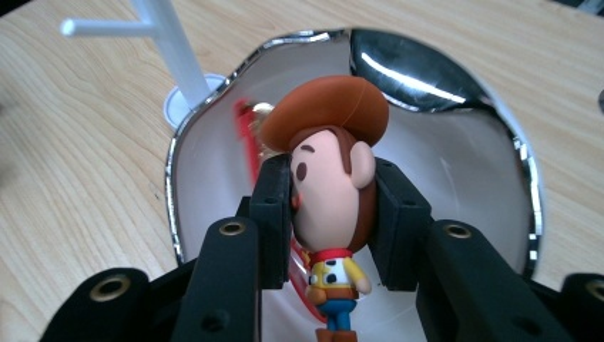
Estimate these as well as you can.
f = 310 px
<question>Compare the depth of the surface at (66, 140) and the small cowboy figurine at pixel (331, 178). Which is farther?
A) the small cowboy figurine at pixel (331, 178)
B) the surface at (66, 140)</question>
<answer>B)</answer>
<question>Which is farther out, the surface at (191, 106) or the surface at (185, 56)?
A) the surface at (185, 56)
B) the surface at (191, 106)</question>
<answer>B)</answer>
<question>Report the depth value at the surface at (332, 261).
A) 15.7 cm
B) 8.6 cm</question>
<answer>B)</answer>
<question>In three-dimensional space, how far apart are the small cowboy figurine at pixel (331, 178) and the surface at (66, 140)?
A) 14.1 cm
B) 25.8 cm</question>
<answer>B)</answer>
<question>Depth of the surface at (420, 215) from the viewer?
A) 5.4 cm
B) 3.8 cm
C) 7.5 cm</question>
<answer>C)</answer>
<question>In three-dimensional space, how far apart are the surface at (30, 319) and the surface at (332, 261)?
A) 20.5 cm
B) 12.3 cm</question>
<answer>A)</answer>
